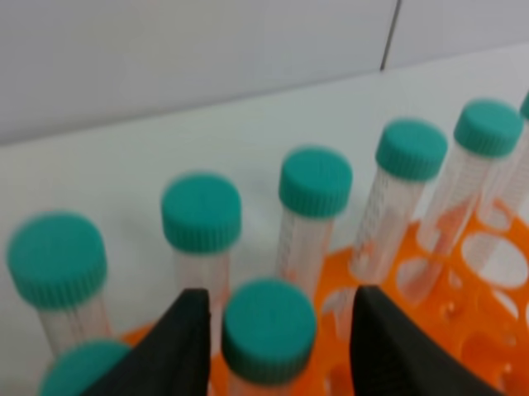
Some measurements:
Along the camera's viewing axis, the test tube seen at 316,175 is 15 centimetres out.
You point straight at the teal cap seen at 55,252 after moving 5 centimetres left and 2 centimetres up.
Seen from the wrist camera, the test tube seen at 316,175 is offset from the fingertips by 1 centimetre right.
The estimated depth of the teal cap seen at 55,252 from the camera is 12 centimetres.
